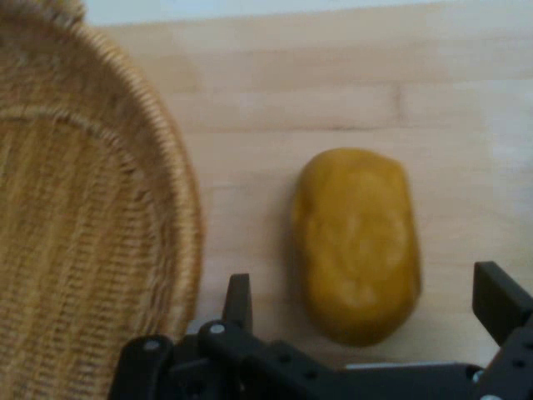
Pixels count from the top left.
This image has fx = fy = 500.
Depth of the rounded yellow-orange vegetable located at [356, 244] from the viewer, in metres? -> Around 0.214 metres
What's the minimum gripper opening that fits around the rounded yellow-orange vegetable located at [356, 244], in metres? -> Around 0.052 metres
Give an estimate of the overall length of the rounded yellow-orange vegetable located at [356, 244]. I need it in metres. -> Around 0.088 metres
